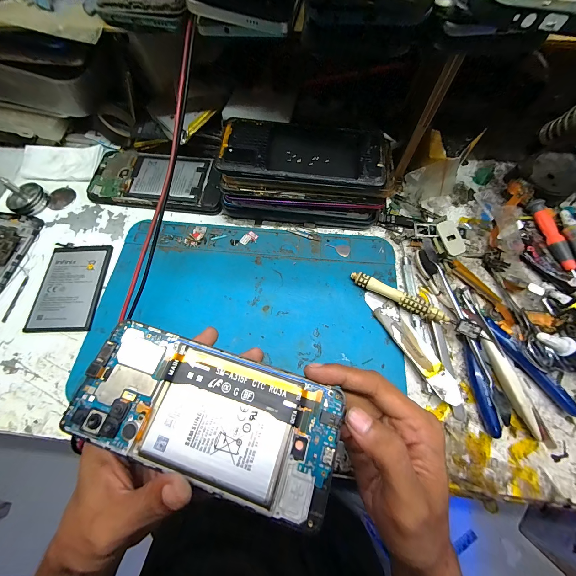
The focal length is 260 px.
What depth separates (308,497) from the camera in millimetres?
138

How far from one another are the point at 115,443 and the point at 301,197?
23.0 cm

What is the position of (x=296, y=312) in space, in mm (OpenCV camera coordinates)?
(9, 24, 260)

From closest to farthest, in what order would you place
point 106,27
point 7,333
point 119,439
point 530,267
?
1. point 119,439
2. point 106,27
3. point 7,333
4. point 530,267

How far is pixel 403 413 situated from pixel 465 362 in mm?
126

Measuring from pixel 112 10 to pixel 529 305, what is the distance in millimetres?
446

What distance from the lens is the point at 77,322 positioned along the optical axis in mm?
253

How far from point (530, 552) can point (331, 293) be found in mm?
1251

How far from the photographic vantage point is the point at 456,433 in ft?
0.724

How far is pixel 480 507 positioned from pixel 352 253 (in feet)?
3.715

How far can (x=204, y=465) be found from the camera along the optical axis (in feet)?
0.460

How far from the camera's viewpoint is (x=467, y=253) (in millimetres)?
287

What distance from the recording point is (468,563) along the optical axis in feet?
2.809

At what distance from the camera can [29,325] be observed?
0.252 m

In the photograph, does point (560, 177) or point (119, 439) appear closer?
point (119, 439)

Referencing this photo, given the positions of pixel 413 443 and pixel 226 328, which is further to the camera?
pixel 226 328

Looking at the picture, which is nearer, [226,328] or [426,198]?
[226,328]

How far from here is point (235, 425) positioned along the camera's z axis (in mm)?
147

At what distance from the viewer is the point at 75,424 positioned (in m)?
0.150

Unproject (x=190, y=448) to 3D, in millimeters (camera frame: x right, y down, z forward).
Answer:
(-53, 86, 143)

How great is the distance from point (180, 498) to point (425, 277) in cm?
26.5

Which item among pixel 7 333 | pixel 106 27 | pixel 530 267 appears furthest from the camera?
pixel 530 267

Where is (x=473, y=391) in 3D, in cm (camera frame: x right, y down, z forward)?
(16.1, 8.9, 23.2)
